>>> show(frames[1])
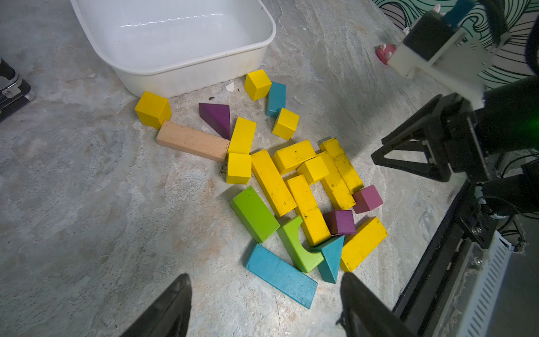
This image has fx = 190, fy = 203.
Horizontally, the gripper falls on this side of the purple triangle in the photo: right
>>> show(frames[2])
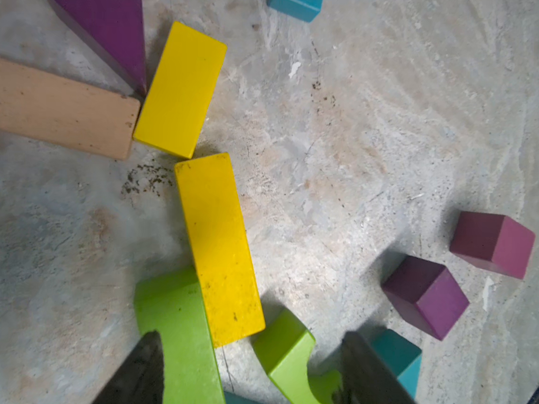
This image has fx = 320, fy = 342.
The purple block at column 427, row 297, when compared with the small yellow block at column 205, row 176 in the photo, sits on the right.
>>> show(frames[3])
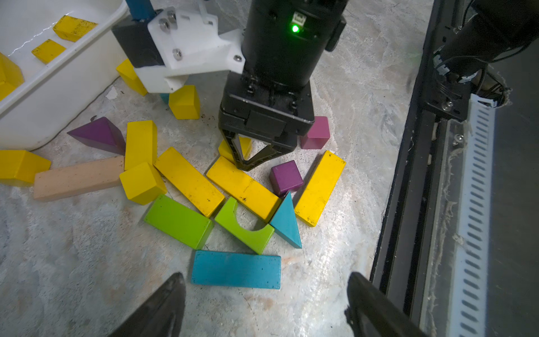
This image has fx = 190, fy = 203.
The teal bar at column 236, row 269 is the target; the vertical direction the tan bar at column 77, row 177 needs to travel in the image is down.
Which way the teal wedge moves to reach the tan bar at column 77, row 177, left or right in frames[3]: left.
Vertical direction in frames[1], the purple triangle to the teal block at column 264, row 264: down.
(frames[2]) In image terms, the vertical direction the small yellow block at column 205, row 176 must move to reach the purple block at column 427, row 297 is down.
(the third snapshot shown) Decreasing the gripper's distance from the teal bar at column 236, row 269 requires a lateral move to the left.
